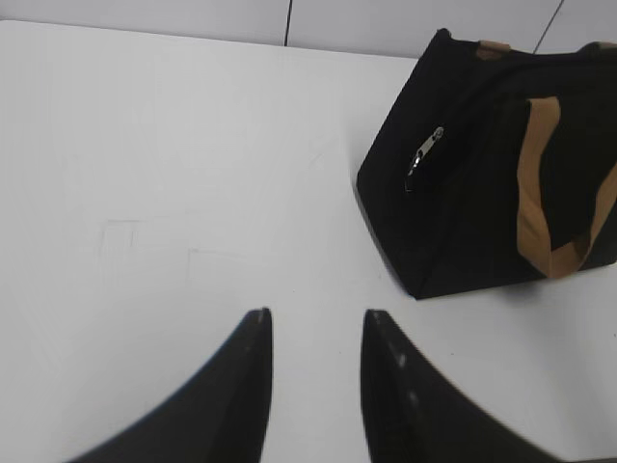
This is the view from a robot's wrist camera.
The black bag seen at (463, 193) is located 262 mm from the end effector's fingertips.
